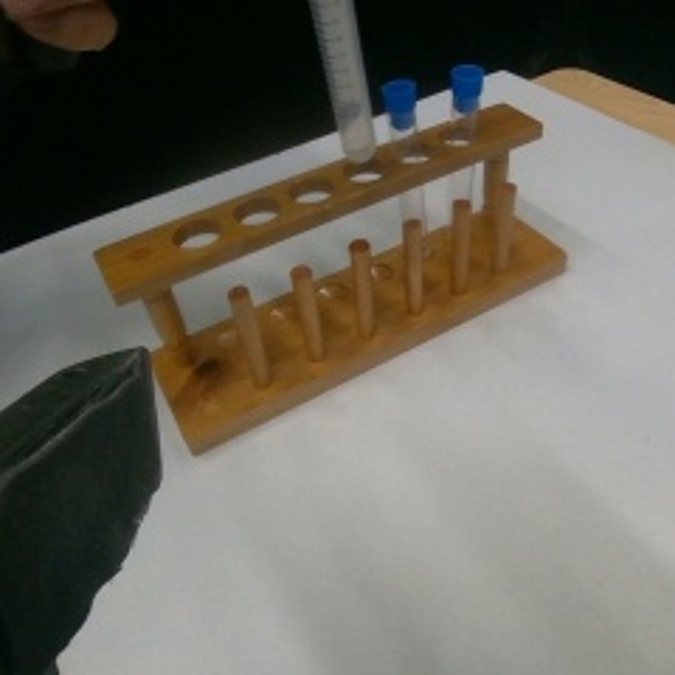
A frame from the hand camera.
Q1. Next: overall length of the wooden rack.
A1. Approx. 19.7 centimeters

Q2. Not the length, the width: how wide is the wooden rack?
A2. Approx. 10.4 centimeters

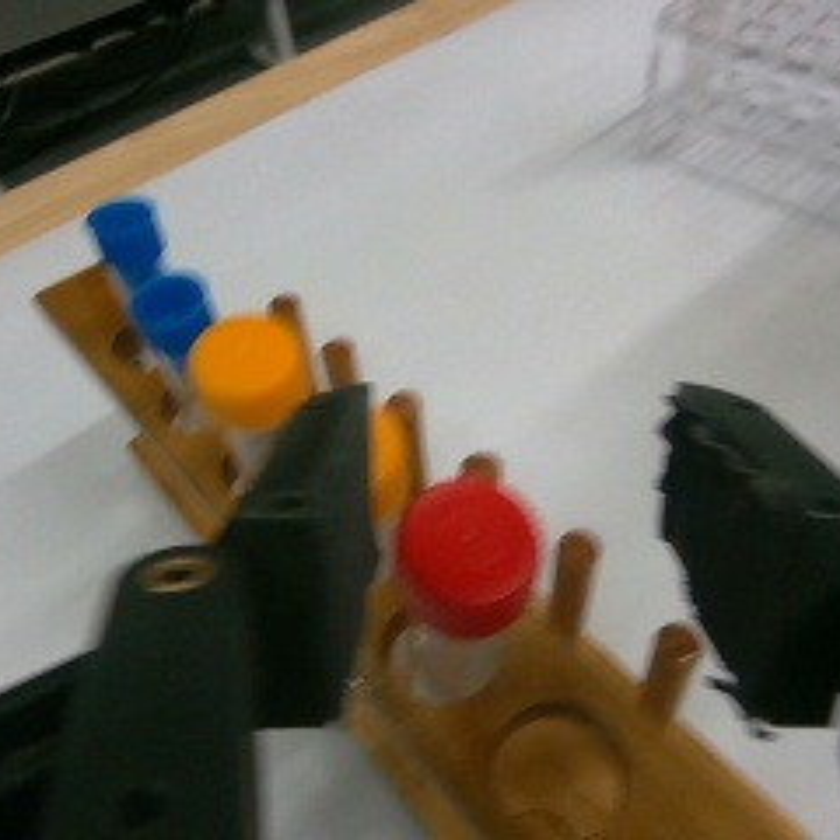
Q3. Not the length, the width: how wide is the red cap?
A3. Approx. 1.8 centimeters

